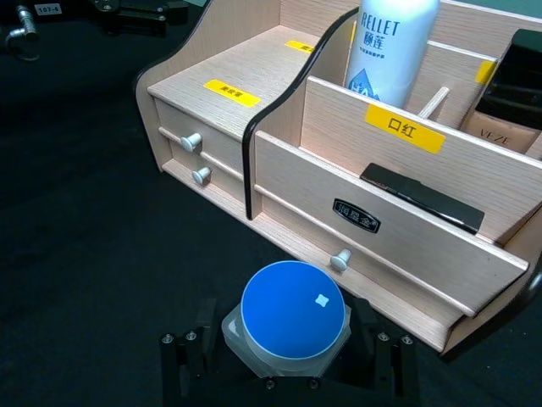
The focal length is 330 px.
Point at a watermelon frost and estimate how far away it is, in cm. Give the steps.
Position in the image: (294, 308)
Edge pixels: (254, 372), (325, 272)
Size in the image = √((325 - 254)² + (372 - 272)²) = 123 px
Physical size ≈ 6.9 cm
Depth = focal length × physical size / size in the image = 330 × 6.9 / 123 = 18.5 cm
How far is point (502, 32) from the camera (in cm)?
23.5
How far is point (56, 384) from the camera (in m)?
0.195
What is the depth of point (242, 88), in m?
0.261
